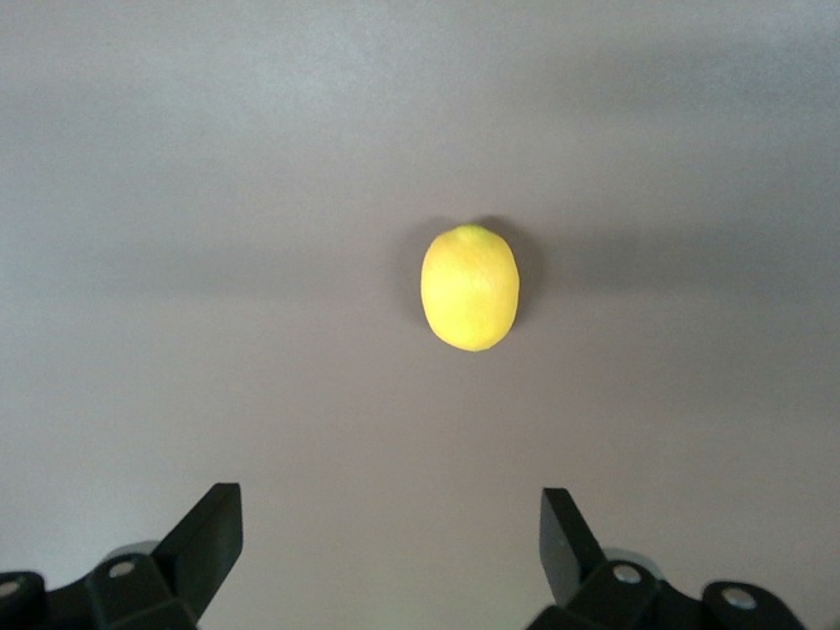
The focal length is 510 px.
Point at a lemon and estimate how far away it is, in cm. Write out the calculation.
Location: (470, 274)
Edge pixels: (470, 225), (470, 349)
Apparent span = 349 - 225 = 124 px
Actual span ≈ 7.9 cm
Depth = focal length * actual span / apparent span = 510 * 7.9 / 124 = 32.5 cm
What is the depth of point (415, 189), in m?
0.34
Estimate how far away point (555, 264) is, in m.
0.35
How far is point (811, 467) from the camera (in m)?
0.39
